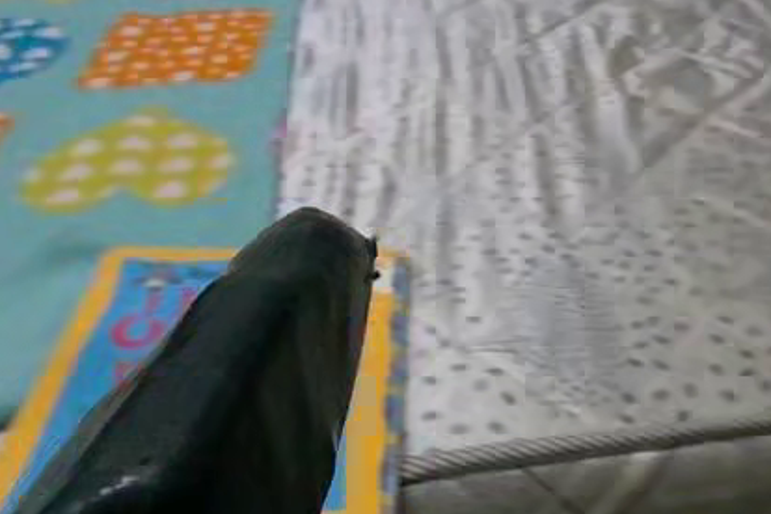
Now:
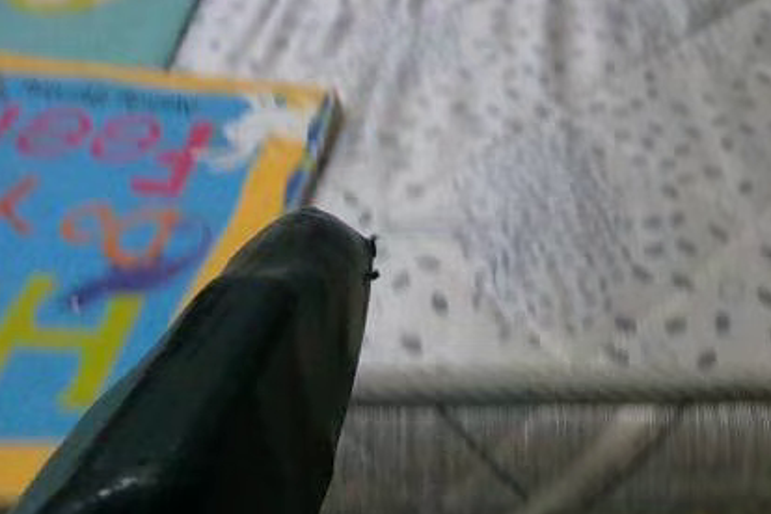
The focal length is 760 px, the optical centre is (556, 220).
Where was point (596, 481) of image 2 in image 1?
[624, 502]
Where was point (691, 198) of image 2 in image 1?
[659, 304]
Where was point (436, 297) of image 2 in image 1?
[505, 394]
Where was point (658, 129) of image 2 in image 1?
[630, 253]
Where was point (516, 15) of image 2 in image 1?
[515, 170]
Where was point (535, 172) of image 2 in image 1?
[552, 296]
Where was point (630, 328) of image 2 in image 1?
[632, 401]
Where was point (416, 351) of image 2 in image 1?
[499, 431]
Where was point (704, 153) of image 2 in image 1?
[664, 269]
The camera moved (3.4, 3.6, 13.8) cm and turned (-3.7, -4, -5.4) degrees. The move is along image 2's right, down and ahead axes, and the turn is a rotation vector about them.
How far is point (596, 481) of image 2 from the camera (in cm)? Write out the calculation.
Match in image 1: (624, 502)
Lens distortion: small
Corrected for the turn = (624, 502) rotated by (3.7, 4, 5.4) degrees = (651, 457)
Shift in x = 651 - 596 = 55 px
Pixels from centre = 651 - 556 = 95 px
Depth = (focal length * move right - pixels from centre * move ahead) / shift = (760 * 3.4 - 95 * 13.8) / 55 = (2584 - 1311) / 55 = 1273 / 55 = 23.1 cm
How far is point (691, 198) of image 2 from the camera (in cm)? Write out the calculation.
Match in image 1: (659, 304)
Lens distortion: small
Corrected for the turn = (659, 304) rotated by (3.7, 4, 5.4) degrees = (707, 267)
Shift in y = 267 - 198 = 69 px
Pixels from centre = 267 - 220 = 47 px
Depth = (focal length * move down - pixels from centre * move ahead) / shift = (760 * 3.6 - 47 * 13.8) / 69 = (2736 - 648.6) / 69 = 2087.4 / 69 = 30.3 cm
